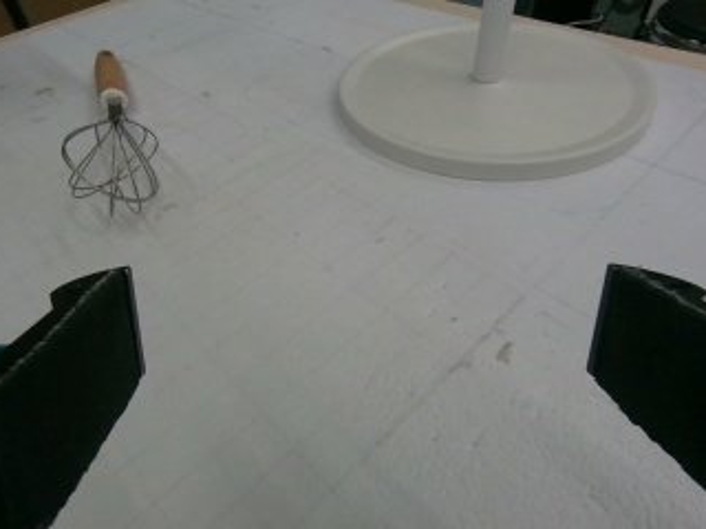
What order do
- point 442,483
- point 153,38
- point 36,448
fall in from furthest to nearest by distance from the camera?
1. point 153,38
2. point 442,483
3. point 36,448

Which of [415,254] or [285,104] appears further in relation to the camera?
[285,104]

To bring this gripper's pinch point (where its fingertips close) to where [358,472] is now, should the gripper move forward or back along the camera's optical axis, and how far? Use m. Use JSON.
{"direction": "forward", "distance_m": 0.055}

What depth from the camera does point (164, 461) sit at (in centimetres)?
17.2

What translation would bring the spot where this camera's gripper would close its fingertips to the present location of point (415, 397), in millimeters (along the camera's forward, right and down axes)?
(74, 25, 45)

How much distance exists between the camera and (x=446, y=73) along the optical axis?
352 millimetres

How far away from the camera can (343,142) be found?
0.316 meters

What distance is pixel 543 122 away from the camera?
0.298m

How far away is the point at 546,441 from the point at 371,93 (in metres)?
0.252

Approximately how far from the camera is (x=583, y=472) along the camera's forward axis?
0.166m

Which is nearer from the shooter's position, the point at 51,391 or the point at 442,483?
the point at 51,391

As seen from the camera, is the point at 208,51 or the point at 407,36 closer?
the point at 407,36

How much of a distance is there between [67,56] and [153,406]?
0.430 metres

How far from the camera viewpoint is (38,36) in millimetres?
499

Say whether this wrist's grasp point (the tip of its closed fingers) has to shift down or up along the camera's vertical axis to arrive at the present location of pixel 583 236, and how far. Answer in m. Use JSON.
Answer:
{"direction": "up", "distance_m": 0.020}

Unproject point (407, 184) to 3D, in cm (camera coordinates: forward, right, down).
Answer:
(28.1, 3.0, -4.7)

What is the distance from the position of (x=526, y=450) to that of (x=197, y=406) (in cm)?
12.3

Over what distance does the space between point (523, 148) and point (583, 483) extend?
182mm

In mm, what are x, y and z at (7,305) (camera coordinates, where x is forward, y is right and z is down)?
(229, -176, 21)

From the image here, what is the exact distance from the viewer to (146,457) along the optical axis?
0.173m

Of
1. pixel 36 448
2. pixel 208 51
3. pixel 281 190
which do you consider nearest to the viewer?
pixel 36 448

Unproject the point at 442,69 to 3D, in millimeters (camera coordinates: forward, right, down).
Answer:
(358, 65, -144)

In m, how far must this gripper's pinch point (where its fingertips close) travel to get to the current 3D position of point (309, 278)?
0.122

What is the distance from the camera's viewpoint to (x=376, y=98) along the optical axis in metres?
0.335

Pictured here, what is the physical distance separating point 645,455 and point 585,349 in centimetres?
4.3

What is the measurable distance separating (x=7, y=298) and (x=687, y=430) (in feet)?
0.906

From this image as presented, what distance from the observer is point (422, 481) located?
165mm
